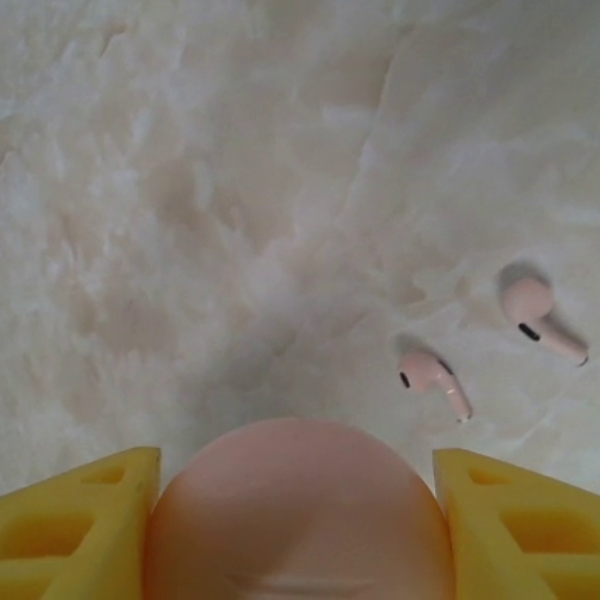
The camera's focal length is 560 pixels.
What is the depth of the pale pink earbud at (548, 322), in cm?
17.4
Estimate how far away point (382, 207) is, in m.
0.22
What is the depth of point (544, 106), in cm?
17.5
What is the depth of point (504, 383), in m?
0.20
